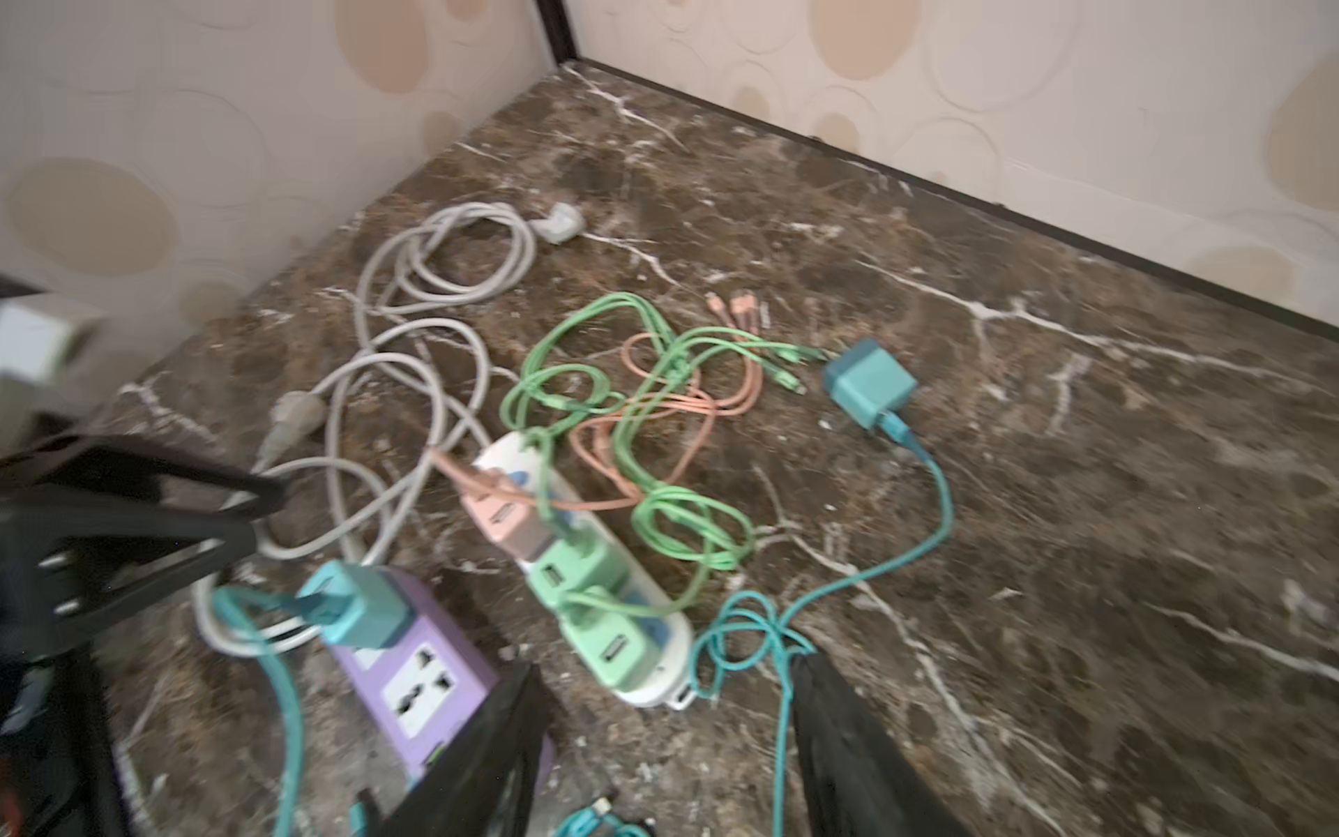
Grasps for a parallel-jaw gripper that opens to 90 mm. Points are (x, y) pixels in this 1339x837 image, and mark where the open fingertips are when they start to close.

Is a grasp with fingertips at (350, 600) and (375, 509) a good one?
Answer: No

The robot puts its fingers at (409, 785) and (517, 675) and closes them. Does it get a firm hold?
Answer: No

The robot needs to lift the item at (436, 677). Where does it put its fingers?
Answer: [[303, 647], [331, 550]]

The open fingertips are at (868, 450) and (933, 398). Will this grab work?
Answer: Yes

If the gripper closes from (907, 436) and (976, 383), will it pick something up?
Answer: No

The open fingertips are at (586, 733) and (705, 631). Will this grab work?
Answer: Yes

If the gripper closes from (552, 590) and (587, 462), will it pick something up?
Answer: Yes

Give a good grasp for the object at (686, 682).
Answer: [[510, 533], [671, 573]]

